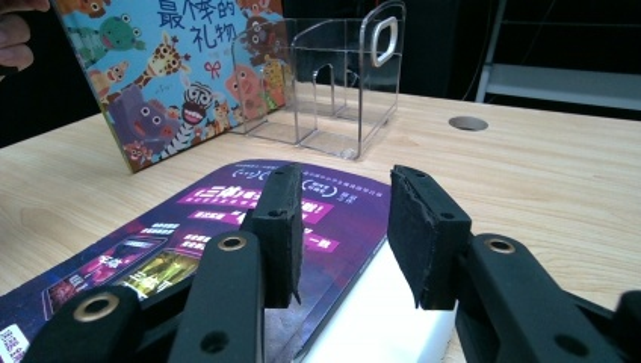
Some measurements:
depth order the spot at pixel 238,274 vs the spot at pixel 476,111 - farther ... the spot at pixel 476,111
depth order the spot at pixel 242,152 vs the spot at pixel 597,224 - farther ... the spot at pixel 242,152
depth order the spot at pixel 102,221 vs the spot at pixel 424,118 - farther ... the spot at pixel 424,118
direct distance the spot at pixel 476,111–the spot at pixel 597,224 ... 0.254 meters
the spot at pixel 41,259 z distance from camera ... 0.260 meters
